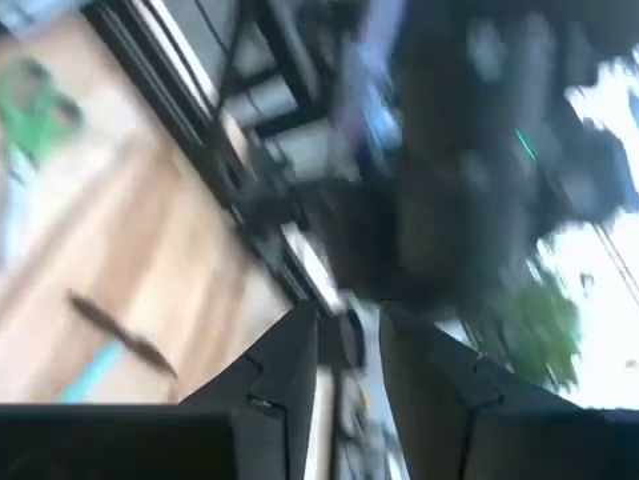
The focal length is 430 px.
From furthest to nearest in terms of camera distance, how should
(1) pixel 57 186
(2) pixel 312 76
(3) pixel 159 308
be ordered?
(2) pixel 312 76 > (3) pixel 159 308 > (1) pixel 57 186

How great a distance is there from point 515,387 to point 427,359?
0.01 meters

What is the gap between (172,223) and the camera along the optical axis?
519 millimetres

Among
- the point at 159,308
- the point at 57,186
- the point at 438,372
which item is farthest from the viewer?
the point at 159,308

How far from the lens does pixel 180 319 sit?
0.49 m

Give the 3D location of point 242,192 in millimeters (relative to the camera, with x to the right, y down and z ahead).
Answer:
(-116, -71, 651)

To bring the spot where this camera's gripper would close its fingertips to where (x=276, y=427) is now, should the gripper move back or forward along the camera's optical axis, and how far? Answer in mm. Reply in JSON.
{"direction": "back", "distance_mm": 60}

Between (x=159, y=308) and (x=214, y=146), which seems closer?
(x=159, y=308)

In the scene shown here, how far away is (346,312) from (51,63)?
21.12 inches

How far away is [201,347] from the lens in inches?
20.14

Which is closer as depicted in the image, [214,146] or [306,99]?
[214,146]

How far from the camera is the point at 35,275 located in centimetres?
33.9

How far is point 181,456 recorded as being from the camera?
3.6 cm

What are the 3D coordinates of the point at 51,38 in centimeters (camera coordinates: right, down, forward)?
(-26.3, -19.8, 41.4)

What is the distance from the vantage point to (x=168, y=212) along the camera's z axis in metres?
0.52

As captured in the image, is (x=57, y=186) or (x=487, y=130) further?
(x=57, y=186)

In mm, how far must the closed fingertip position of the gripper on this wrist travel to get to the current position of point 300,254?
701

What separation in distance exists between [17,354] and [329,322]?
46.5 centimetres

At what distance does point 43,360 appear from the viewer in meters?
0.33

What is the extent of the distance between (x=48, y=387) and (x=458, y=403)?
0.36 metres

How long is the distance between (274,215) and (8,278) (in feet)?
1.30

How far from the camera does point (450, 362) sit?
73 millimetres

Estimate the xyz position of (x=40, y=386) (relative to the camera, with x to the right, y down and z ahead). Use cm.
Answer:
(-21.3, 11.1, 32.1)

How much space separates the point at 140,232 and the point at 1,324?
17.6 centimetres

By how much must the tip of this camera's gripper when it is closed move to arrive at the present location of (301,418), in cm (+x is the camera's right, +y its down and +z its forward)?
(-1.1, 1.1, -3.8)

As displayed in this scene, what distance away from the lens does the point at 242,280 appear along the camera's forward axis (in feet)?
2.08

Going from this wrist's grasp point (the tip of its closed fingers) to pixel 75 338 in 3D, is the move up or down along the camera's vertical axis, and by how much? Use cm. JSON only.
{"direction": "down", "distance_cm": 6.4}
